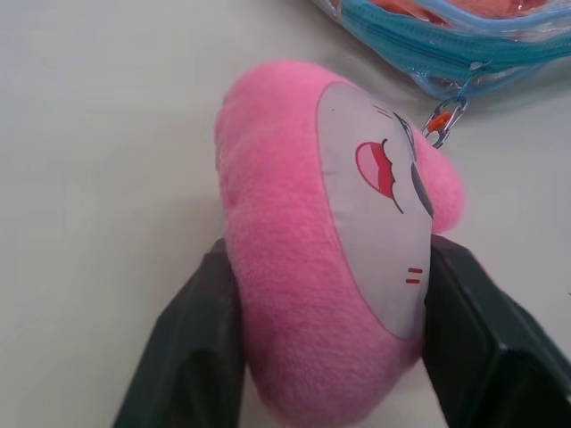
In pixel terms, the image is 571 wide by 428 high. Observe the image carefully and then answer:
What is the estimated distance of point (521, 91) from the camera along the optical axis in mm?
178

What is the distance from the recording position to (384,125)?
0.088m

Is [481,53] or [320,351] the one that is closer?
[320,351]

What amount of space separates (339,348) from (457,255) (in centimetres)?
3.3

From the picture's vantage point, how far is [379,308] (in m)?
0.064

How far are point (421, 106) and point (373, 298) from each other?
13.8cm

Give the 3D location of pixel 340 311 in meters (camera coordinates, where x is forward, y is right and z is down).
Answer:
(0.062, 0.010, 0.017)

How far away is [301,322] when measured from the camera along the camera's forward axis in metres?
0.062

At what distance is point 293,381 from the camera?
6.4 centimetres

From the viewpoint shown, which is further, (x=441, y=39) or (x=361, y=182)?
(x=441, y=39)

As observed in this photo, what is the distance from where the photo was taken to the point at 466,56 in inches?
6.16

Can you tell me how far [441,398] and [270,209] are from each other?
0.050 metres

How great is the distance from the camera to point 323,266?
2.48 inches

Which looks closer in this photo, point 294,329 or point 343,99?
point 294,329

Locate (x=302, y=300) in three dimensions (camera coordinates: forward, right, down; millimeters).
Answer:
(63, 3, 15)

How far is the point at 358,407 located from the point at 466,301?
0.092 feet

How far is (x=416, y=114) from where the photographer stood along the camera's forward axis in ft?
0.557

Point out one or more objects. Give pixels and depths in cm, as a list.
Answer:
- toy (294, 268): 6.3 cm
